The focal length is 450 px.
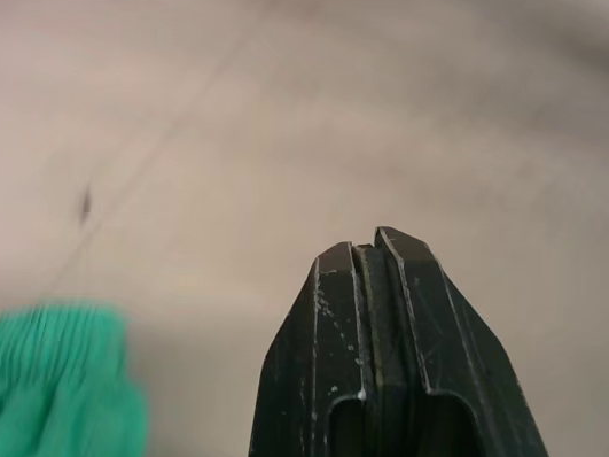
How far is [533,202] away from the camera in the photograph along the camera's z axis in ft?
0.781

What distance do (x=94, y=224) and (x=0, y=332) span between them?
0.079 meters

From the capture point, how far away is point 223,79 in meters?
0.303

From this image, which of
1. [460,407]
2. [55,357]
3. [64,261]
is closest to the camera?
[460,407]

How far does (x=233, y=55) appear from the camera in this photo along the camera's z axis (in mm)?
320

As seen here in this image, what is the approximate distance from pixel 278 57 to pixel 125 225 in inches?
6.38

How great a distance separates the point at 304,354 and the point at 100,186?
22.1cm

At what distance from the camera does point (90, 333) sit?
0.164 m

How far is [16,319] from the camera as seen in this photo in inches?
6.57

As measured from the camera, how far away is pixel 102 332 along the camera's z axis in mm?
164

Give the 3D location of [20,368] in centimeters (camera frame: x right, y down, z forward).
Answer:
(-9.7, 4.7, 15.6)

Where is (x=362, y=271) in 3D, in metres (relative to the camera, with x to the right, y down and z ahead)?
(0.010, 0.007, 0.075)

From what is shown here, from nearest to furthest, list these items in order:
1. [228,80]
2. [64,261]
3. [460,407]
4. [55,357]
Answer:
[460,407]
[55,357]
[64,261]
[228,80]

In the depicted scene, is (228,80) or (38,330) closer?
(38,330)

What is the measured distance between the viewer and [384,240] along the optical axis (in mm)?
82

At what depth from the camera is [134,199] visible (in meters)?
0.242

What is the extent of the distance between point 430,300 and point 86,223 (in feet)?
0.695

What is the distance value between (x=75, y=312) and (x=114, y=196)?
3.59 inches

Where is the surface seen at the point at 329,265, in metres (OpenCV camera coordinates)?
(0.004, 0.006, 0.075)

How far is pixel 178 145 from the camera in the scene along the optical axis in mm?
267

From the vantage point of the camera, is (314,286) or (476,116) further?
(476,116)

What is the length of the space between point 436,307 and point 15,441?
14.5cm

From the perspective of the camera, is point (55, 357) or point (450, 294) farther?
point (55, 357)
